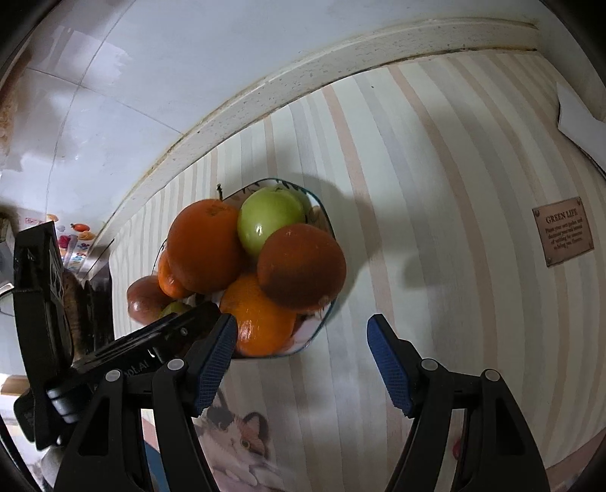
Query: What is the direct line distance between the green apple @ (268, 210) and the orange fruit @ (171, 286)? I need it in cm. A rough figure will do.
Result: about 14 centimetres
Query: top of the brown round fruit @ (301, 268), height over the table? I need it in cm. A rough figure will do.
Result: about 8 centimetres
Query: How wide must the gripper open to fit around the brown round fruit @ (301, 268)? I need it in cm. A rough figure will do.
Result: about 5 centimetres
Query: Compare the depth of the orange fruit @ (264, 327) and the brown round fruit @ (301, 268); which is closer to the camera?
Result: the brown round fruit
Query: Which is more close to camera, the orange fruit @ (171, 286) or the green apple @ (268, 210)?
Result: the green apple
